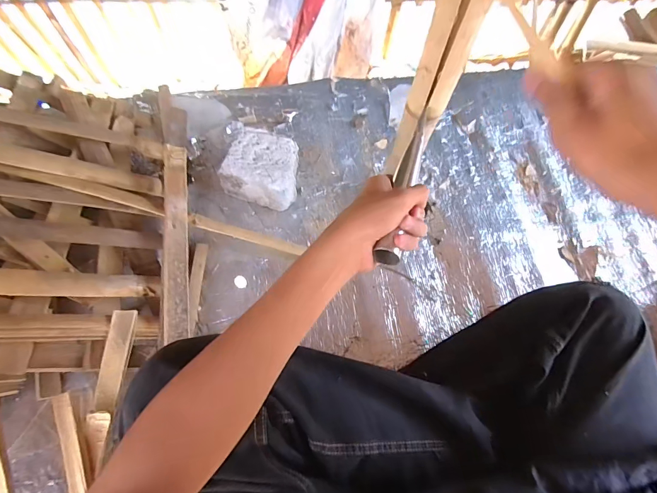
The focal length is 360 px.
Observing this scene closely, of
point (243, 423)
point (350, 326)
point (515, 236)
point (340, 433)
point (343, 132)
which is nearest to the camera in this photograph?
point (243, 423)

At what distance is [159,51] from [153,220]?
46.32 inches

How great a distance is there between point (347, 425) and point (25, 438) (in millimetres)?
457

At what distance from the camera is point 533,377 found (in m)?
0.42

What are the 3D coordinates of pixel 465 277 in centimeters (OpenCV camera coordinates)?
(24.6, 5.6, 64.4)

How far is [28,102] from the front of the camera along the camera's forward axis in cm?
59.7

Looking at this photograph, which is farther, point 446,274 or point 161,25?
point 161,25

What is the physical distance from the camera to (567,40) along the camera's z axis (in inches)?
54.26

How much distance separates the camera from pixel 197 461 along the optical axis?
0.972ft

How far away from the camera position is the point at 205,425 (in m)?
0.30

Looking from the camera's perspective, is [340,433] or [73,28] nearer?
[340,433]

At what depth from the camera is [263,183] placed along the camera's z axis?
2.012 ft

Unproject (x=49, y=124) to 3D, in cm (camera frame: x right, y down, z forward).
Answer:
(-45.3, -19.8, 58.4)

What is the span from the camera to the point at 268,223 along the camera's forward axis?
0.67 meters

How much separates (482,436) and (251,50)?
4.424 feet

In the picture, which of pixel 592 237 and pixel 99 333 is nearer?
pixel 99 333

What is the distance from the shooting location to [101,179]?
1.888 ft

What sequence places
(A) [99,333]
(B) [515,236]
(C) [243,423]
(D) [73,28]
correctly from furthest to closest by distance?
(D) [73,28], (B) [515,236], (A) [99,333], (C) [243,423]

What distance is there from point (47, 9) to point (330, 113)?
1189mm

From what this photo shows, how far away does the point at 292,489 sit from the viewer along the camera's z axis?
360mm

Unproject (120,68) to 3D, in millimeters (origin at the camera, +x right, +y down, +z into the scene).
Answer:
(-871, -746, 1506)

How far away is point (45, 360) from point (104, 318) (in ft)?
0.28

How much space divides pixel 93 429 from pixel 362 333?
391 mm
